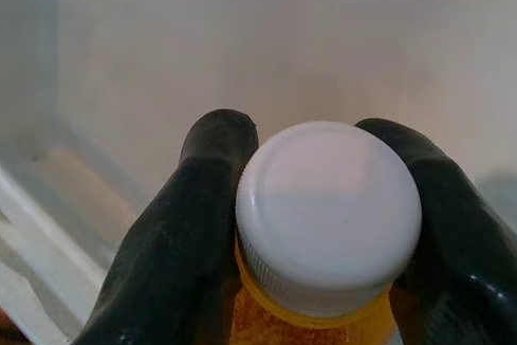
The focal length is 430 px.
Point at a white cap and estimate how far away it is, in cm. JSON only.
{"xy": [329, 214], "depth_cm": 6.3}
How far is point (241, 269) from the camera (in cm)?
6.9
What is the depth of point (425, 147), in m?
0.08
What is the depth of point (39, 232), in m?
0.15
